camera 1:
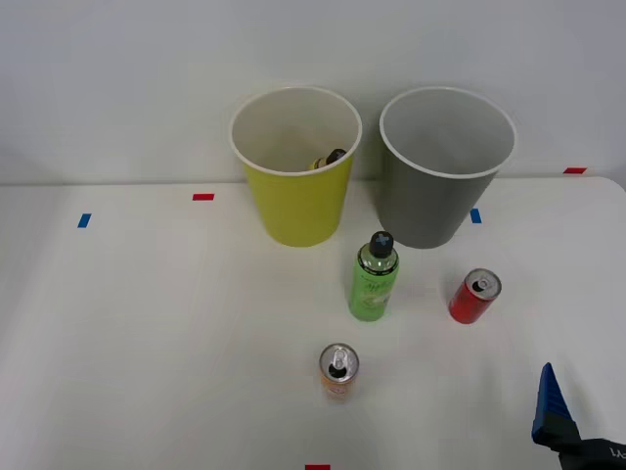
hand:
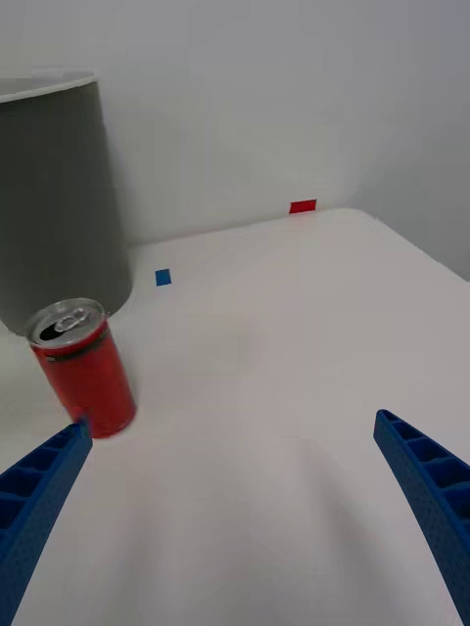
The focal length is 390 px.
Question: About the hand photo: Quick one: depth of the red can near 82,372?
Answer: 261 mm.

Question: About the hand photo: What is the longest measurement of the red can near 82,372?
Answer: 112 mm.

